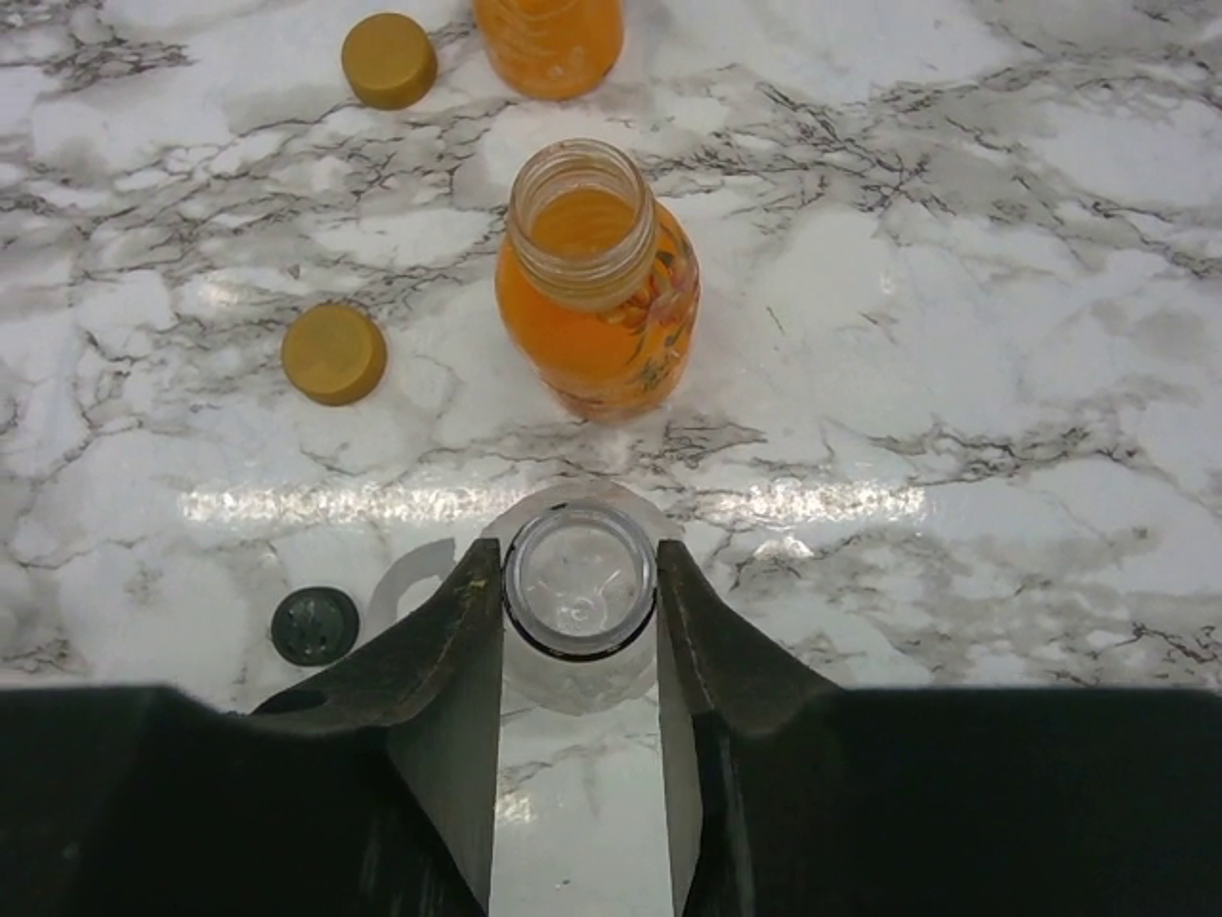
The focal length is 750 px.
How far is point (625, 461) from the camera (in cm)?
29.3
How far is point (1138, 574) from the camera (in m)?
0.275
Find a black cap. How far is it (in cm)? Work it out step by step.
Pixel: (316, 621)
Edge pixels: (272, 626), (358, 626)
Span in pixels = 358 - 272 = 86 px
True span ≈ 3.2 cm
Depth = focal length * true span / span in pixels = 750 * 3.2 / 86 = 27.9 cm
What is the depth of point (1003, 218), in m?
0.302
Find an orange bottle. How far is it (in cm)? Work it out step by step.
Pixel: (554, 48)
Edge pixels: (487, 49), (619, 49)
Span in pixels = 619 - 487 = 132 px
True span ≈ 5.4 cm
Depth = focal length * true span / span in pixels = 750 * 5.4 / 132 = 30.7 cm
